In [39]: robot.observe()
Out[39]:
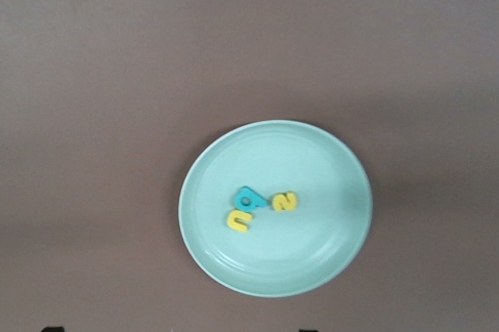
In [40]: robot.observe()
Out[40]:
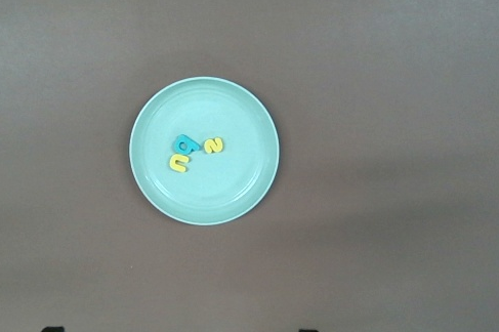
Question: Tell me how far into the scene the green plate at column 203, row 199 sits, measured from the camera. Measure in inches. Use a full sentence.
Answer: The distance between the camera and the green plate at column 203, row 199 comes out to 22 inches.

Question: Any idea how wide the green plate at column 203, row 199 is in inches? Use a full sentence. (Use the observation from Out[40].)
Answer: Measured across, the green plate at column 203, row 199 comes to 8 inches.

